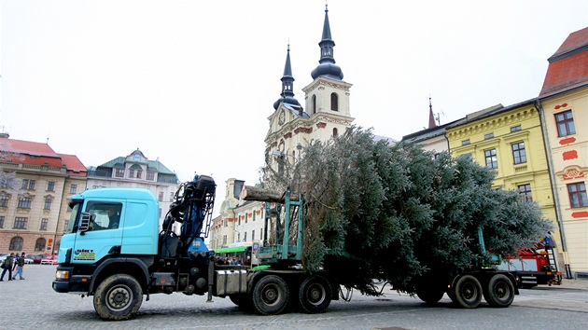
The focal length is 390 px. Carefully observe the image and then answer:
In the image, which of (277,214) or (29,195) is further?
(29,195)

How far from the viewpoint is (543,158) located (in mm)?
25766

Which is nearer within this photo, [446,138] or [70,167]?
[446,138]

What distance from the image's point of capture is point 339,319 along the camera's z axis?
390 inches

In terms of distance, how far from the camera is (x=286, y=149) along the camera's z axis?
5922 cm

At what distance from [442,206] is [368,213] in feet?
8.66

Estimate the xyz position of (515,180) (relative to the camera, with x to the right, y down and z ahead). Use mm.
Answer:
(15379, 1068, 27141)

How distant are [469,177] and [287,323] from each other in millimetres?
8048

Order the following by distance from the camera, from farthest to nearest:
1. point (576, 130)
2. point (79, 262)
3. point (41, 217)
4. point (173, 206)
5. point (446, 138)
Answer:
point (41, 217), point (446, 138), point (576, 130), point (173, 206), point (79, 262)

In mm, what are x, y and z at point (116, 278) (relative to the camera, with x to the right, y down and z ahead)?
(-4240, 2704, 9328)

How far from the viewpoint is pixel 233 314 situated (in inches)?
416

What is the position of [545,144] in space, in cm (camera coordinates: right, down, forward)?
(1651, -138, 2567)

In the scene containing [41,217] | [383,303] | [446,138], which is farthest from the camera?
[41,217]

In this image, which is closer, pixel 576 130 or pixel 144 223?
pixel 144 223

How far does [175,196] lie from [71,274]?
3.51m

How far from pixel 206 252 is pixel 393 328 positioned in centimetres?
526

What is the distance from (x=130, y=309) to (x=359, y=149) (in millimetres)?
7406

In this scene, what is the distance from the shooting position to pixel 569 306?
480 inches

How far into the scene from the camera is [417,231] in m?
11.7

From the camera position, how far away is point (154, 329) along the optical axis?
808 centimetres

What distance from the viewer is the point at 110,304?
9.16 metres

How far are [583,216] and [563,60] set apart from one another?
11013 millimetres

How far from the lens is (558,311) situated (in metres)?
11.0
